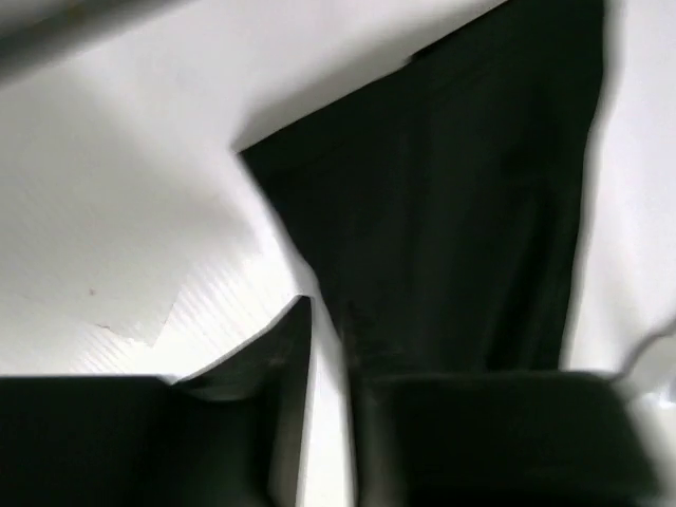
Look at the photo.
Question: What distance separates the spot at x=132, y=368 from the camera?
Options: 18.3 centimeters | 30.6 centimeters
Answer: 18.3 centimeters

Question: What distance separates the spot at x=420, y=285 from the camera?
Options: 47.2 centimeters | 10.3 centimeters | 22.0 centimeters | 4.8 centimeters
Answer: 22.0 centimeters

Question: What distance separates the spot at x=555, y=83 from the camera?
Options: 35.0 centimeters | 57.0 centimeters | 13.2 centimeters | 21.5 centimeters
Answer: 21.5 centimeters

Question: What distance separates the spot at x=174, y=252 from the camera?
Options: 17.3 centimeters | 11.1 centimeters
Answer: 17.3 centimeters

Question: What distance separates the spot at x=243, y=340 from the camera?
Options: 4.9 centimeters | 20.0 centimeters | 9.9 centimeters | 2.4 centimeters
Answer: 20.0 centimeters

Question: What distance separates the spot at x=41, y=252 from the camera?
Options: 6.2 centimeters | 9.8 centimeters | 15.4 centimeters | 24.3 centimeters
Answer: 15.4 centimeters

